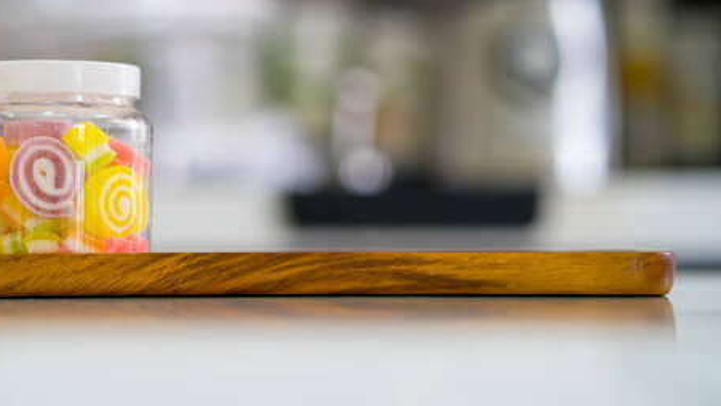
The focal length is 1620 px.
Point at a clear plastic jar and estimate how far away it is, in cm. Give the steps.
Location: (58, 160)
Edge pixels: (43, 251), (75, 61)
Size in pixels = sqrt((75 - 43)^2 + (251 - 61)^2) = 193 px
Actual size ≈ 7.6 cm
Distance = focal length * actual size / size in pixels = 1620 * 7.6 / 193 = 63.8 cm
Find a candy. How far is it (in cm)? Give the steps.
Location: (45, 178)
Edge pixels: (32, 138), (59, 216)
Size in pixels = sqrt((59 - 32)^2 + (216 - 138)^2) = 83 px
Actual size ≈ 3.2 cm
Distance = focal length * actual size / size in pixels = 1620 * 3.2 / 83 = 62.5 cm
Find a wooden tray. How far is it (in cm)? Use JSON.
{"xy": [294, 277], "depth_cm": 58.9}
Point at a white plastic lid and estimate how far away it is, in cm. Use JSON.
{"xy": [61, 77], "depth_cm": 64.0}
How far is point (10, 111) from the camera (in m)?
0.645
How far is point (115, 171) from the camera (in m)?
0.639
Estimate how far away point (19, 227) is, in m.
0.627
